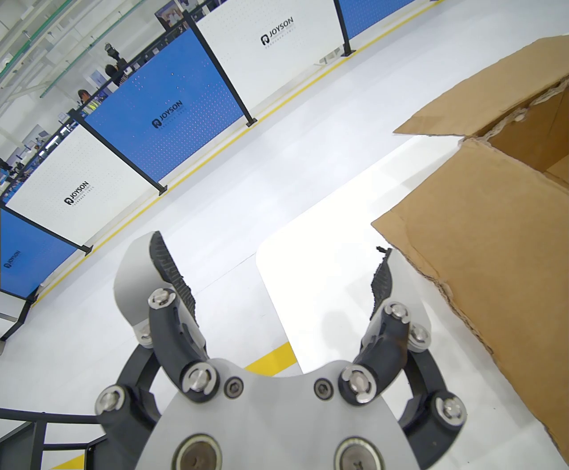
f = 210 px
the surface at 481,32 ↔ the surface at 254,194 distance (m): 2.44
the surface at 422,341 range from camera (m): 0.09
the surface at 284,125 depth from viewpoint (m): 2.17
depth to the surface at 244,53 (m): 2.12
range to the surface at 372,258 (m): 0.33
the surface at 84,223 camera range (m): 2.63
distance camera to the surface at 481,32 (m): 1.57
